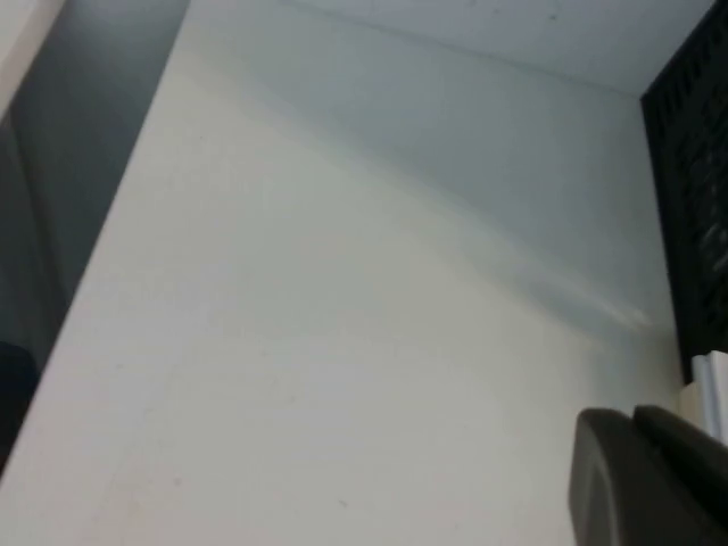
Quick check: how far is the bare table near (341,319) from the surface at (294,340)? Give it in cm.
The Euclidean distance from the bare table near (341,319) to the surface at (294,340) measures 3.3 cm.

How far away from the viewer does the bare table near (341,319) sit? Give it in cm.
Along the camera's viewing axis, the bare table near (341,319) is 40.9 cm out.

Find the real distance, not the image one, between the stand near (694,205) and the surface at (106,490). Give it in cm.
Measured point to point, the stand near (694,205) and the surface at (106,490) are 42.0 cm apart.

From this vantage point, how far off is the surface at (638,389)? Give it in cm.
The surface at (638,389) appears at a camera distance of 43.2 cm.

What's the straight distance from the surface at (421,94) over to the surface at (374,341)? Give it in cm.
As the crow flies, the surface at (421,94) to the surface at (374,341) is 23.1 cm.

